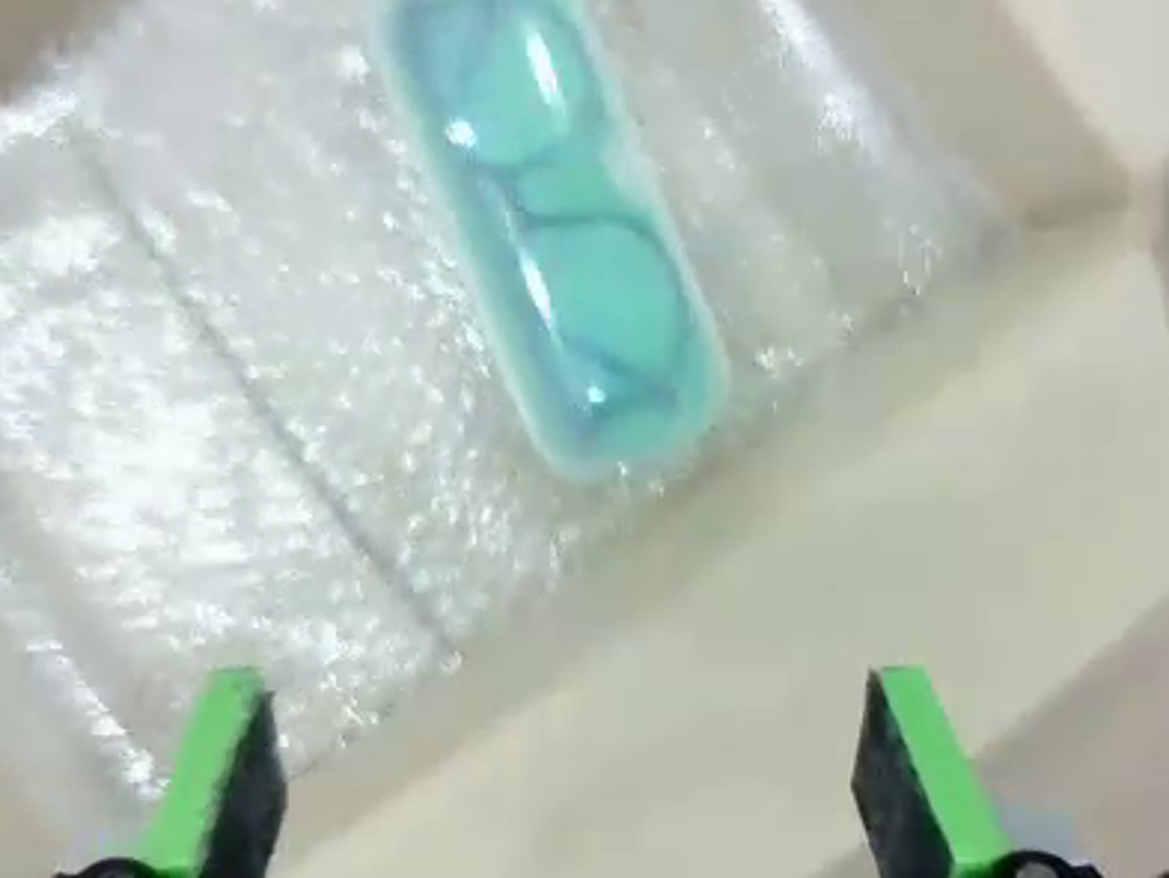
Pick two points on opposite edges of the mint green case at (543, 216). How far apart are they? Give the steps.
Physical size ≈ 5.5 cm
Edges: (465, 249), (644, 176)
Apparent size = √((644 - 465)² + (249 - 176)²) = 193 px
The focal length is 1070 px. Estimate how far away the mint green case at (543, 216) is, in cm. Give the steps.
Distance from the camera = focal length · physical size / apparent size = 1070 · 5.5 / 193 = 30.5 cm
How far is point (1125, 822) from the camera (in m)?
0.35
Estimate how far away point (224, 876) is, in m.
0.11
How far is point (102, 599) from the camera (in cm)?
32.2
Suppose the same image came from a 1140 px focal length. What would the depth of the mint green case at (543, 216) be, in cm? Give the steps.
Distance from the camera = focal length · physical size / apparent size = 1140 · 5.5 / 193 = 32.5 cm
